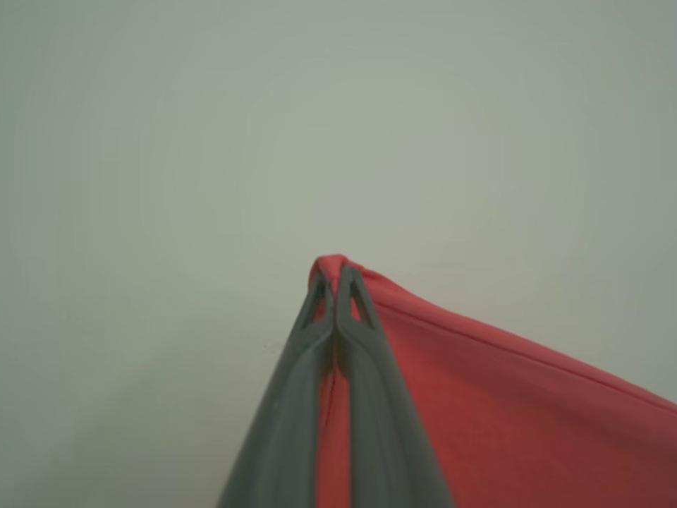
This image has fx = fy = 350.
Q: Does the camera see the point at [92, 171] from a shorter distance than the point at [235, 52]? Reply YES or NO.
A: YES
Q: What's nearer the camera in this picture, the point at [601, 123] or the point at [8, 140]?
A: point at [8, 140]
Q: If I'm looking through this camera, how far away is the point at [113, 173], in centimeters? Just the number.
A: 24.5
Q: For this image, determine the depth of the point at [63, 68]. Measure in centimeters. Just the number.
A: 24.7
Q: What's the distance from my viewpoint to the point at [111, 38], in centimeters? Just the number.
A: 26.1
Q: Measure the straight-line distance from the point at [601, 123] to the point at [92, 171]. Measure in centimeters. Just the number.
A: 49.7
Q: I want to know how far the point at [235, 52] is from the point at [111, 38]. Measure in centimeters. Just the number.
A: 9.7
